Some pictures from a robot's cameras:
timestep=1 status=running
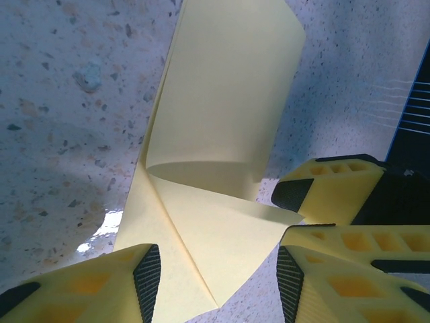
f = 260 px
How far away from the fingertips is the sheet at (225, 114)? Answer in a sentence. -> Measured at the fingertips, my distance to the sheet at (225, 114) is 6.8 centimetres.
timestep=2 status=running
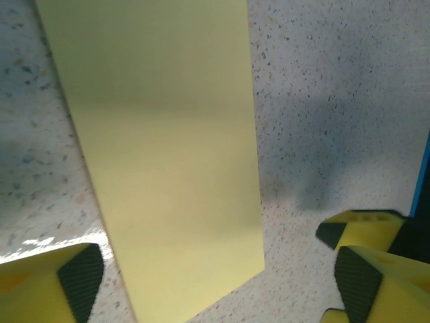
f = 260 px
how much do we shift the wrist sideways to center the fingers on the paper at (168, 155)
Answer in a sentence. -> The side offset from the fingertips to the paper at (168, 155) works out to 2.8 centimetres left.
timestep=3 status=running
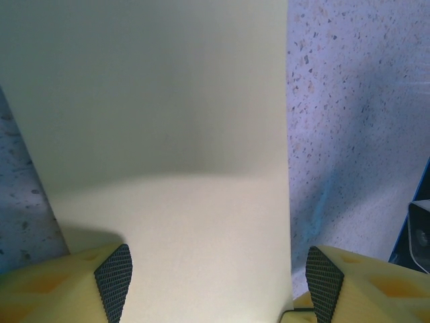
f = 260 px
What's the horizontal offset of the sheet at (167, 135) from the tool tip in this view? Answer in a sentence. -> To line the gripper up with the sheet at (167, 135), it needs to move 1.8 centimetres left.
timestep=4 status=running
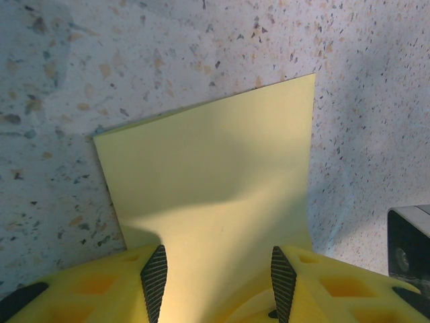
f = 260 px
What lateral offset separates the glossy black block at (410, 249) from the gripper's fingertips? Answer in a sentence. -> The lateral move that lines the hand up with the glossy black block at (410, 249) is 7.8 centimetres right.
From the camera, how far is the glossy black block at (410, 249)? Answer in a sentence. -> From the lens, the glossy black block at (410, 249) is about 10.5 centimetres away.
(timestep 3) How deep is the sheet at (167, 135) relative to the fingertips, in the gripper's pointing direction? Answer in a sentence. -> In the gripper's forward direction, the gap from the tips to the sheet at (167, 135) measures 1.8 centimetres.
